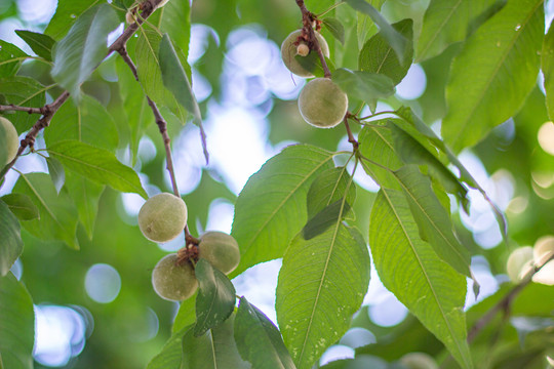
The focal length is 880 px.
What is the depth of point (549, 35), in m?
0.495
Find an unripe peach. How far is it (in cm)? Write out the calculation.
Pixel: (322, 103)
Endpoints: (308, 82), (337, 124)
Apparent span = √((337 - 308)² + (124 - 82)²) = 51 px
Actual span ≈ 2.9 cm
Depth = focal length · actual span / apparent span = 880 · 2.9 / 51 = 50.0 cm
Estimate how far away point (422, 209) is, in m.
0.487
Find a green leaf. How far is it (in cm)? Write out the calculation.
Pixel: (276, 203)
Endpoints: (232, 277), (310, 146)
Apparent span = √((310 - 232)² + (277 - 146)²) = 152 px
Actual span ≈ 9.6 cm
Depth = focal length · actual span / apparent span = 880 · 9.6 / 152 = 55.6 cm
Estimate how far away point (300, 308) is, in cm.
51.8
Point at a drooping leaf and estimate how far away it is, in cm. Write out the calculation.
Pixel: (456, 163)
Endpoints: (404, 108), (507, 239)
Apparent span = √((507 - 404)² + (239 - 108)²) = 167 px
Actual span ≈ 8.7 cm
Depth = focal length · actual span / apparent span = 880 · 8.7 / 167 = 45.8 cm
